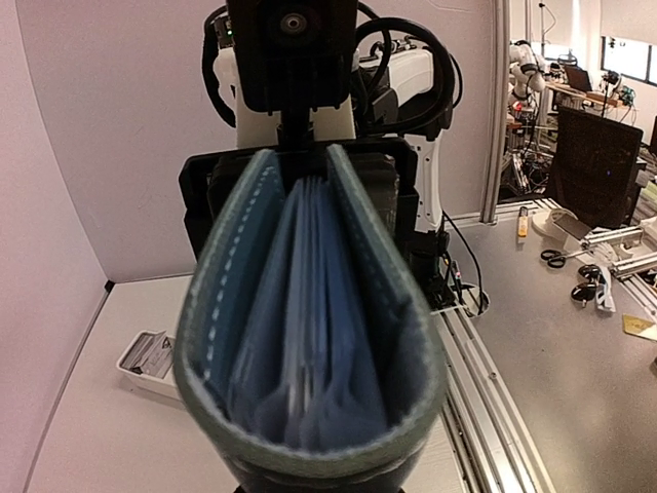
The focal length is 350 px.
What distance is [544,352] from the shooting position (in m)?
0.510

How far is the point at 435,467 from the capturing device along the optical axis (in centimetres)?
39.6

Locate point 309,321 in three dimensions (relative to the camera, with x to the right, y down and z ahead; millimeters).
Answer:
(-2, 15, 62)

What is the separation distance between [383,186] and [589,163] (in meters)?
1.944

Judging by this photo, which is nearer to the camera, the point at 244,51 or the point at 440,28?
the point at 244,51

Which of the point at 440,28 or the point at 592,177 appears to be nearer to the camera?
the point at 440,28

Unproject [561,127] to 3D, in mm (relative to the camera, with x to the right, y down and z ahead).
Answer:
(1286, -596, 1486)

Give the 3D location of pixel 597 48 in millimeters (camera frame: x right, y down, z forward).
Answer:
(3520, -2411, 2963)

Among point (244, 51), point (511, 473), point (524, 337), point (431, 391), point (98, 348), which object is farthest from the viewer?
point (98, 348)

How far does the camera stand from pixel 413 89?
1.174 ft

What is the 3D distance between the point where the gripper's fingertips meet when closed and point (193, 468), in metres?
0.478

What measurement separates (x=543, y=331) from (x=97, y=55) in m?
1.050

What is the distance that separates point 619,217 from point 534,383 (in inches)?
63.03

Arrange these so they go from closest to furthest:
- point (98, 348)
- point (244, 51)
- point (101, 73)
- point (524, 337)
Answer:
point (244, 51), point (524, 337), point (101, 73), point (98, 348)

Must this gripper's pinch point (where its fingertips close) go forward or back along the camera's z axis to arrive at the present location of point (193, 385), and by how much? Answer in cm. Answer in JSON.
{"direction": "back", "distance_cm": 4.4}

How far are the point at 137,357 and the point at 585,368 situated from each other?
0.794 metres

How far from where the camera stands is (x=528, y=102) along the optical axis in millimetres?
2124

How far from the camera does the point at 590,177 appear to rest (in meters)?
1.455

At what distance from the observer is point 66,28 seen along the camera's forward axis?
51.6cm

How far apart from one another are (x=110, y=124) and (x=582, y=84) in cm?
331.2

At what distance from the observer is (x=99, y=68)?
1.909 feet

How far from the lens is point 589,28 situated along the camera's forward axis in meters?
2.841

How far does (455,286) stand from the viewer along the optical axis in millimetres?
673

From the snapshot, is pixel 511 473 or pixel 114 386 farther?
pixel 114 386

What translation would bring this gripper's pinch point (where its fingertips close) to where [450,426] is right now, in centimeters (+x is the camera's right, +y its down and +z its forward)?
(19.6, 22.4, 35.2)

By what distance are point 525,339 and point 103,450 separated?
765 mm

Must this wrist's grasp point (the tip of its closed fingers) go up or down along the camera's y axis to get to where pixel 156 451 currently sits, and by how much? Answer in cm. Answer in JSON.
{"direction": "down", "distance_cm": 28.2}
